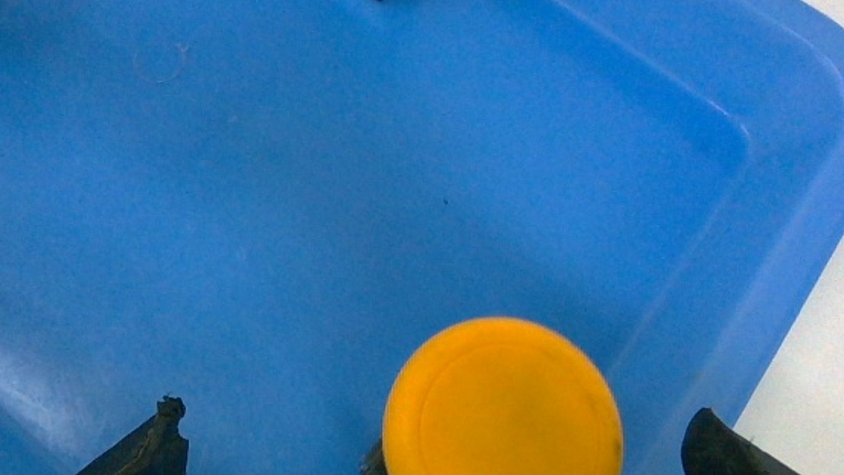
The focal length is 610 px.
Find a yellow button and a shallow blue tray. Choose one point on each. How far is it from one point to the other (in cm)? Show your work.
Yellow button: pixel (501, 430), depth ≈ 9.2 cm
Shallow blue tray: pixel (211, 175), depth ≈ 18.4 cm
Difference in the image plane ≈ 9.0 cm
Depth difference = 18.4 - 9.2 = 9.2 cm
Straight-line distance = √(difference in the image plane² + depth difference²) = √(9.0² + 9.2²) = 12.9 cm
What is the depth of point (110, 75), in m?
0.193
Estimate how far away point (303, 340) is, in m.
0.171
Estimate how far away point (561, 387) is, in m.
0.094
